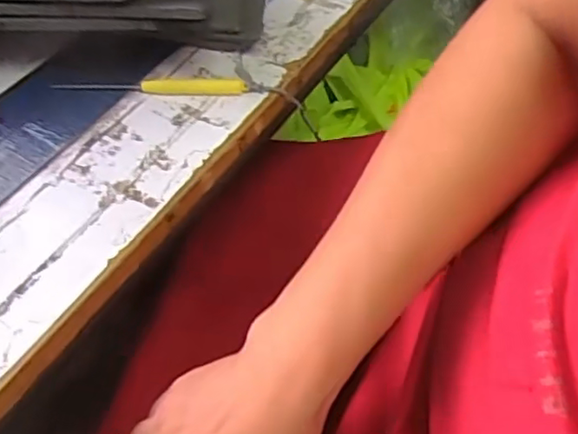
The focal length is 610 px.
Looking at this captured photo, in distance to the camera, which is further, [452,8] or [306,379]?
[452,8]

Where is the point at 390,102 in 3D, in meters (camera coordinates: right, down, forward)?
(0.176, -0.197, 1.056)

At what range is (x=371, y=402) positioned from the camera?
0.335m

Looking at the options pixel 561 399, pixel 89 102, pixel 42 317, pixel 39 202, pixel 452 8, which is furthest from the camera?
pixel 452 8

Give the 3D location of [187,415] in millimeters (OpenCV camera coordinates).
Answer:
(-51, 101, 311)

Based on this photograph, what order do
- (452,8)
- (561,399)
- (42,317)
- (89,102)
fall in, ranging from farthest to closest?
(452,8)
(89,102)
(42,317)
(561,399)

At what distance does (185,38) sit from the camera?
471 mm

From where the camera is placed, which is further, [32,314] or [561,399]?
[32,314]

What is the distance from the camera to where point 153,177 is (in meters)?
0.403

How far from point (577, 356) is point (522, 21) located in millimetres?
151

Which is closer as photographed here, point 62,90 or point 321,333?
point 321,333

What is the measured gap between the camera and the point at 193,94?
446 millimetres

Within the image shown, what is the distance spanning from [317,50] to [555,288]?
0.957 ft

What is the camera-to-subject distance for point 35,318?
0.345m

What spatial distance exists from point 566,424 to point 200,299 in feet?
1.024

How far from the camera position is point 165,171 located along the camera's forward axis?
1.331 feet

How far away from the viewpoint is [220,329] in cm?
48.3

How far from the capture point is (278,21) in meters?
0.498

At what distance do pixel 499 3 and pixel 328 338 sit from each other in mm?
181

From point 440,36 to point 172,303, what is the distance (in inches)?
31.27

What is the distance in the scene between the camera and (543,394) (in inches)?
9.42

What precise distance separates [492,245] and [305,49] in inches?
9.32

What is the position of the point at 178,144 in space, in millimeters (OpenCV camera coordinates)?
(-76, -50, 419)
